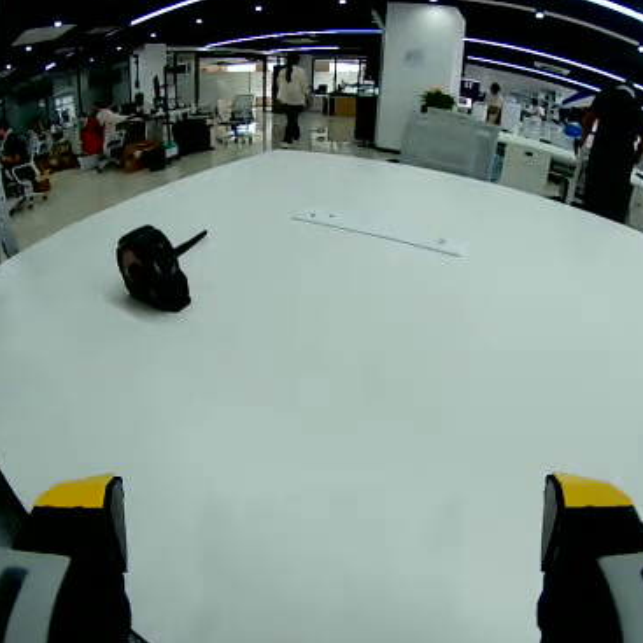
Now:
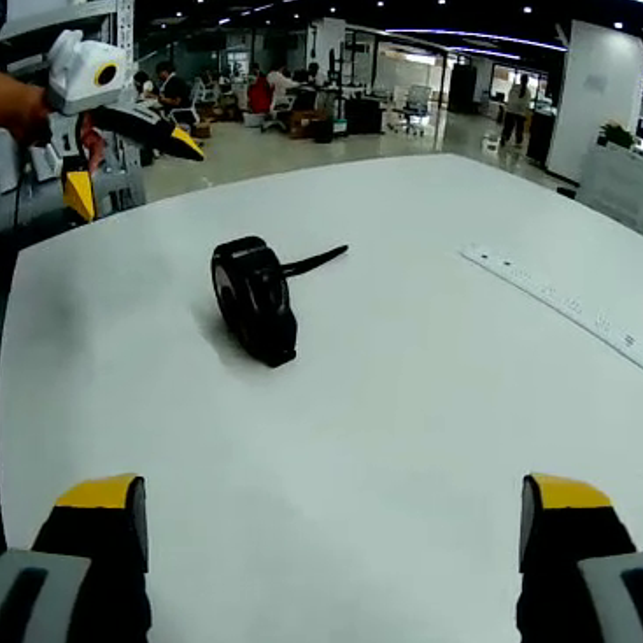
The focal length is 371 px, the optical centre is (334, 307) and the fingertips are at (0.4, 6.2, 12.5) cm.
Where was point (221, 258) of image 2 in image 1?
[126, 244]
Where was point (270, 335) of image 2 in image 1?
[172, 288]
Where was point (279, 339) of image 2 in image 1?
[178, 289]
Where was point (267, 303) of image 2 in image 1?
[166, 266]
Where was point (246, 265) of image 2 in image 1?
[146, 243]
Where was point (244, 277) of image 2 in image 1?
[147, 251]
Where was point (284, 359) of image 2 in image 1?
[184, 304]
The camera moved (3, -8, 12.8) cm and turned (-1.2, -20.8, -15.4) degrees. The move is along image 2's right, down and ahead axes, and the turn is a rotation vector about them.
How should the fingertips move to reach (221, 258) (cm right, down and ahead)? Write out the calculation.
In image 1: (126, 244)
Lens distortion: too large to triangulate
Depth by eye: about 29.3 cm
Right of the camera: about -9.3 cm
Down from the camera: about -4.0 cm
Offset = (right, down, depth) - fingertips = (-9.3, -4.0, 29.3) - (0.4, 6.2, 12.5) = (-9.7, -10.2, 16.8) cm
Would closing now pinch that exact spot? no
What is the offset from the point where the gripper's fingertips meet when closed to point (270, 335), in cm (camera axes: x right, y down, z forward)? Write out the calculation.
In image 1: (172, 288)
Lens distortion: too large to triangulate
Depth by eye: about 29.0 cm
Right of the camera = (x - centre x) * depth / focal length = (270 - 334) * 29.0 / 371 = -5.0 cm
Down from the camera = (y - centre y) * depth / focal length = (335 - 307) * 29.0 / 371 = 2.2 cm
Offset = (right, down, depth) - fingertips = (-5.0, 2.2, 29.0) - (0.4, 6.2, 12.5) = (-5.4, -4.0, 16.5) cm
Would closing now pinch that exact spot? no
